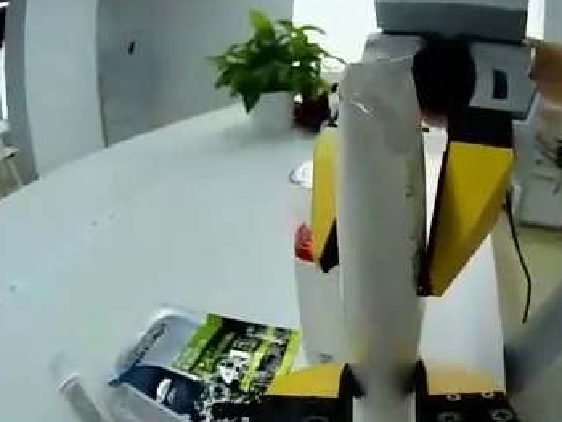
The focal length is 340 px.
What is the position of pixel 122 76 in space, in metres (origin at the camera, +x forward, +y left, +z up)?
(2.832, 1.590, 1.245)

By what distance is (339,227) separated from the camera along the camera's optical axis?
0.286ft

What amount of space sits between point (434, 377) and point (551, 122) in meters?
2.218

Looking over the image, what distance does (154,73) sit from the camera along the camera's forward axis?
2705mm

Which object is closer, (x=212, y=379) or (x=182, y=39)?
(x=212, y=379)

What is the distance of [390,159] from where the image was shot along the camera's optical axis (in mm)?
75

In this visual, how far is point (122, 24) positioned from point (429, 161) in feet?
10.484

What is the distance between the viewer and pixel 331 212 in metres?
0.100

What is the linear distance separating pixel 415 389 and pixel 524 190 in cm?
222.6

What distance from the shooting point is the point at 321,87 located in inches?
38.23

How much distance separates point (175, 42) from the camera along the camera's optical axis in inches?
99.57

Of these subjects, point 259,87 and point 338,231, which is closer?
point 338,231

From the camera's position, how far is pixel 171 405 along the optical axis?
0.740ft

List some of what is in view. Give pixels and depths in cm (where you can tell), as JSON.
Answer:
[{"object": "small clear tube", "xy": [87, 405]}, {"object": "potted plant", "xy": [272, 64], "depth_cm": 85.4}, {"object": "flat packet", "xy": [211, 361], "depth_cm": 26.4}, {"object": "white counter", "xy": [114, 257], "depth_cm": 43.4}]

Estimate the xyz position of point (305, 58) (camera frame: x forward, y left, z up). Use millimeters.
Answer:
(921, -53, 442)

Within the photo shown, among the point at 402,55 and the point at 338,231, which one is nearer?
the point at 338,231

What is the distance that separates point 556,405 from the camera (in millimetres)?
157

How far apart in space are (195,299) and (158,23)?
9.687 ft
